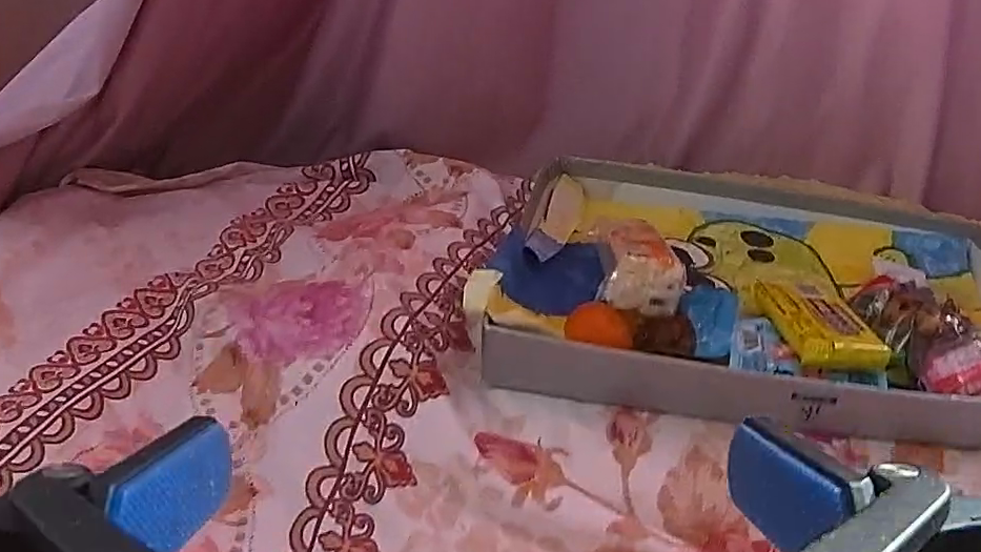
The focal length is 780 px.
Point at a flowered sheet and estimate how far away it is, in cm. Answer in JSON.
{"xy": [160, 327], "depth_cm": 45.5}
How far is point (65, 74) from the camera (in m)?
0.51
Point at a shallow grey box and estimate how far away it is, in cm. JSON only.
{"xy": [686, 374], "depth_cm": 36.4}
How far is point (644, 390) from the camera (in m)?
0.37
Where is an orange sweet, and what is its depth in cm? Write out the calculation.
Pixel: (601, 324)
Endpoints: (566, 319), (635, 329)
Size in pixels = √((635 − 566)² + (329 − 319)²) = 70 px
True size ≈ 3.7 cm
Distance from the camera = focal length × true size / size in pixels = 780 × 3.7 / 70 = 41.2 cm
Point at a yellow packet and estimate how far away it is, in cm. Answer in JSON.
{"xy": [817, 322], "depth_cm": 39.6}
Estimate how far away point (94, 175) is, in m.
0.61
